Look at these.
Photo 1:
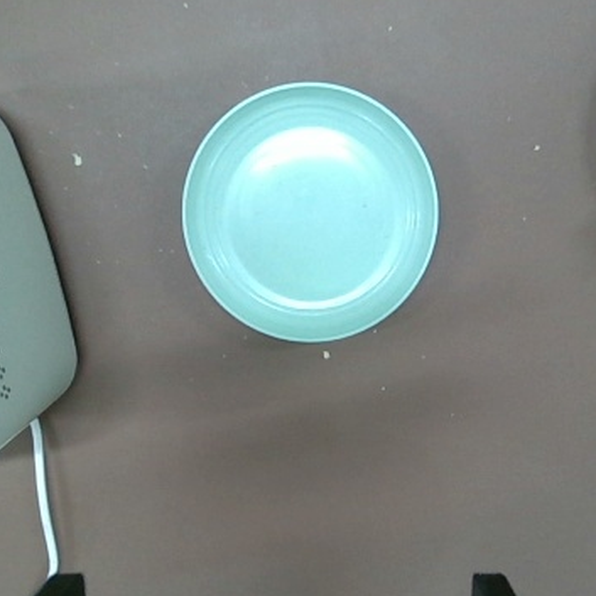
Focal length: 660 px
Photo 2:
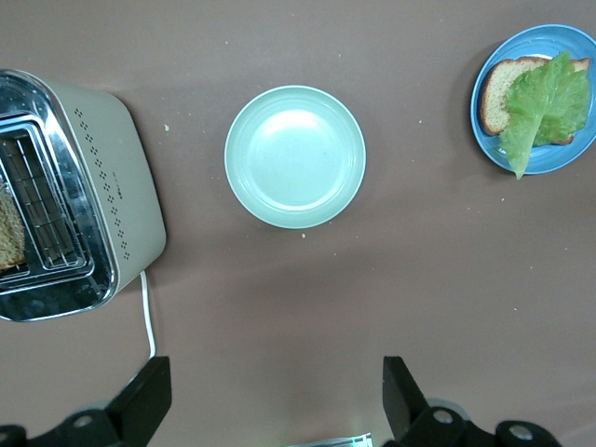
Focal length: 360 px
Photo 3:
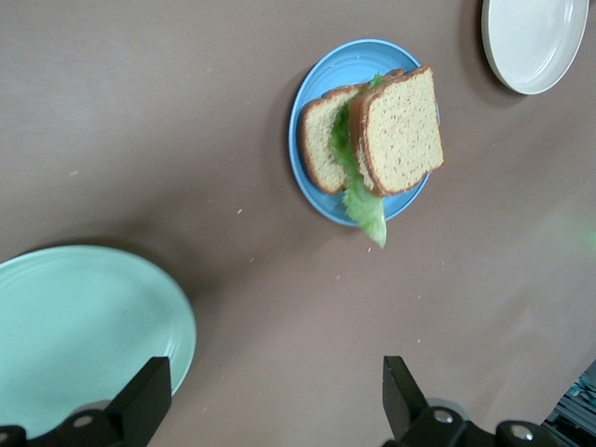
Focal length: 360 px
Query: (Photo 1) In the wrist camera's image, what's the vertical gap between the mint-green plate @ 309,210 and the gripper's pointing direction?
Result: About 0.134 m up.
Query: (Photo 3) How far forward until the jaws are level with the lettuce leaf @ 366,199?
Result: It's 0.216 m.
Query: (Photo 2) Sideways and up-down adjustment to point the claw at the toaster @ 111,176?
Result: Roughly 0.201 m left and 0.097 m up.
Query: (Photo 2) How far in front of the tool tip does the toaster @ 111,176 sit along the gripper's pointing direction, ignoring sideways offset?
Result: Roughly 0.246 m ahead of the tips.
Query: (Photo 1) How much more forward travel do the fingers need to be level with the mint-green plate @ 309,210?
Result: 0.372 m more.
